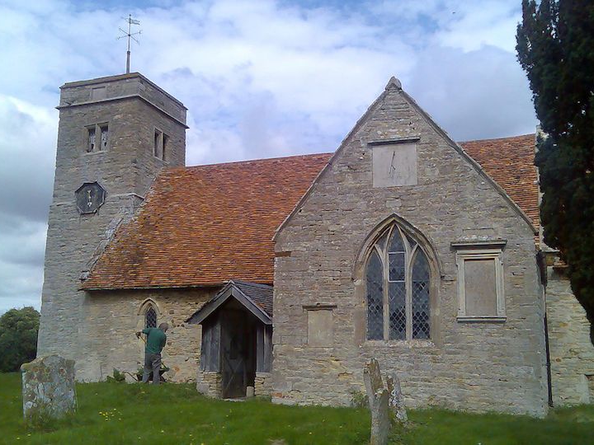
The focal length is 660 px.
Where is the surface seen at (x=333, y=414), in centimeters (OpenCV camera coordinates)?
(78, 406, 1385)

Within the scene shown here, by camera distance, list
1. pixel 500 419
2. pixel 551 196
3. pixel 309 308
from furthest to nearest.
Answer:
pixel 309 308
pixel 500 419
pixel 551 196

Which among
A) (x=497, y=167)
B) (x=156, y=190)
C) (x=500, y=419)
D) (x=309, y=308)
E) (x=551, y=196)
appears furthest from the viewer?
(x=156, y=190)

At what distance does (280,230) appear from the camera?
17.0m

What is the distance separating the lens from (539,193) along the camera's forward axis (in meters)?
18.3

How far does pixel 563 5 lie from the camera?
10.5 m

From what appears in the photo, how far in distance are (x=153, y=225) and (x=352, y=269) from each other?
978cm

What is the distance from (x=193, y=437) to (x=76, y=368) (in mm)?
12118

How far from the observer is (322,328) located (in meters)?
16.3

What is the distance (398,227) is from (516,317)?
3.52 meters

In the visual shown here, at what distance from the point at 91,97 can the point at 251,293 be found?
12.8 metres

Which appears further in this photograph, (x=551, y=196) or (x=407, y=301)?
(x=407, y=301)

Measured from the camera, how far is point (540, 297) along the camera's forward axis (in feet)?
52.7

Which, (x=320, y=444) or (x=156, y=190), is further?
(x=156, y=190)

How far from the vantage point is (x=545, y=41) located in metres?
10.9

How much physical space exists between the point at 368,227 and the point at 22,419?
8751mm

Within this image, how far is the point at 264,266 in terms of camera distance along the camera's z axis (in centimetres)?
2013

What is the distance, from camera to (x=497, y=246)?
600 inches

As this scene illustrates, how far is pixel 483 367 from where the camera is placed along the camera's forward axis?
14896 millimetres

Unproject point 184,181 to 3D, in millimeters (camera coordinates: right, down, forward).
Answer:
(-4356, -1580, 25440)

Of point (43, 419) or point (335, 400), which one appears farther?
point (335, 400)

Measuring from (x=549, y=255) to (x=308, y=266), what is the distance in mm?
6785

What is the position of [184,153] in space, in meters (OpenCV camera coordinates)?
(-4.88, -2.99, 28.53)
